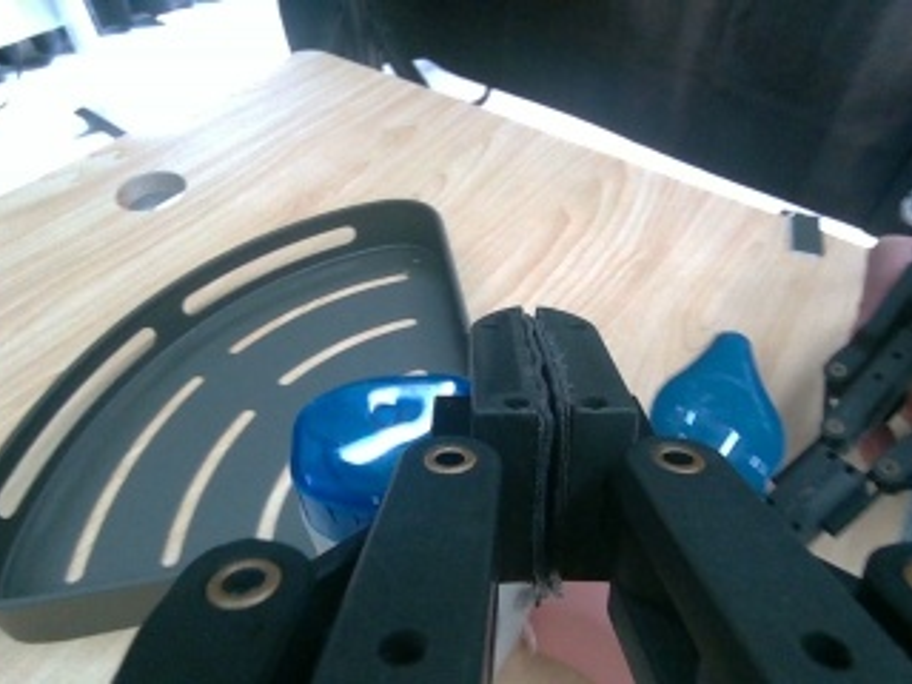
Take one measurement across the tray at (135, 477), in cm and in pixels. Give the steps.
Actual span ≈ 29.1 cm
Edges: (14, 633), (436, 212)
Span in the image = sqrt((436 - 14)^2 + (633 - 212)^2) = 596 px
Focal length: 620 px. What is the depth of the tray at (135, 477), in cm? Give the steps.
Depth = focal length * actual span / span in the image = 620 * 29.1 / 596 = 30.3 cm
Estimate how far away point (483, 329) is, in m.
0.106
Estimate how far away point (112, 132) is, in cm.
160.7
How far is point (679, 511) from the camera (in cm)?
6.4
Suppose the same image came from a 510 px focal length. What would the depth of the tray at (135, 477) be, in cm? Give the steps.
Depth = focal length * actual span / span in the image = 510 * 29.1 / 596 = 24.9 cm
